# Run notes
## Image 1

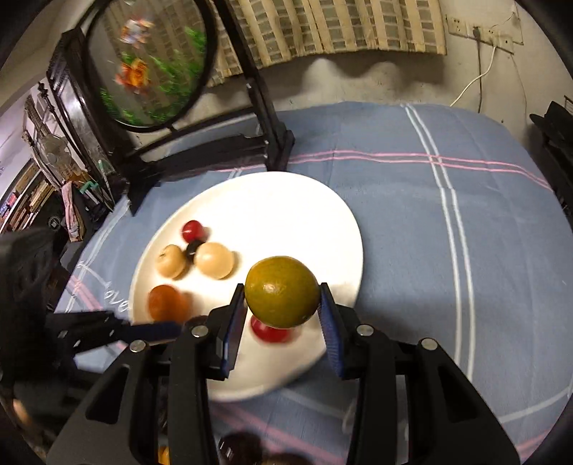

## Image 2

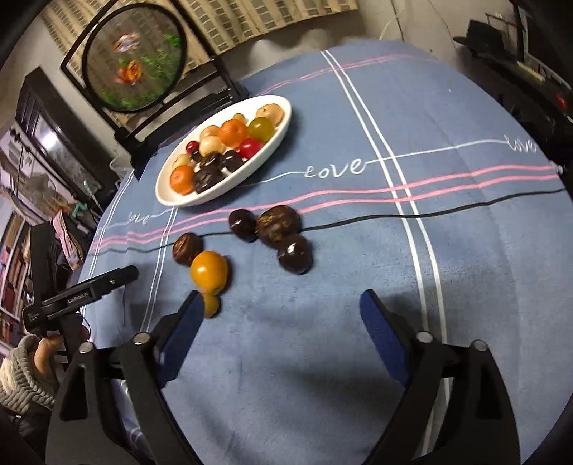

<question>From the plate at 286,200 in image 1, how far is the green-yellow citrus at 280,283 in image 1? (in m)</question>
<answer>0.162m</answer>
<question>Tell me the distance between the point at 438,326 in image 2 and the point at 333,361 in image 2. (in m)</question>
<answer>0.078m</answer>
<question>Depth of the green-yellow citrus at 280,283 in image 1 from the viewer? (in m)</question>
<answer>0.098m</answer>
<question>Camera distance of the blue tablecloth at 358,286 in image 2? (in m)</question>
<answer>0.157m</answer>
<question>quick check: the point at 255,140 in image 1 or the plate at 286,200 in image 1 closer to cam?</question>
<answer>The plate at 286,200 in image 1</answer>
